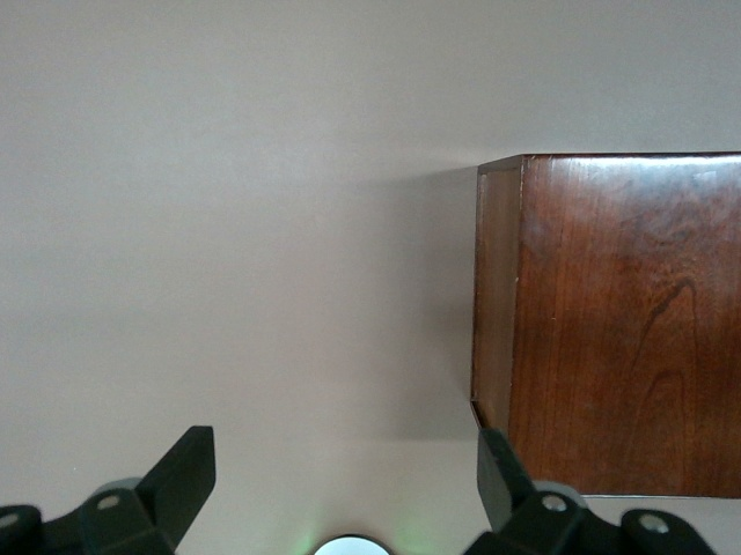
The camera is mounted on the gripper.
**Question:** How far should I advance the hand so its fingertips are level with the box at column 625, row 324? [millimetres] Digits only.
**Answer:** 259

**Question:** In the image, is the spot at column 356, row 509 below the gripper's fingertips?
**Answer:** yes

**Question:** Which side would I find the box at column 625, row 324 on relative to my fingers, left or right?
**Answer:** right

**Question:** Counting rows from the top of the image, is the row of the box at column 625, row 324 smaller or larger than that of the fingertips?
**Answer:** smaller

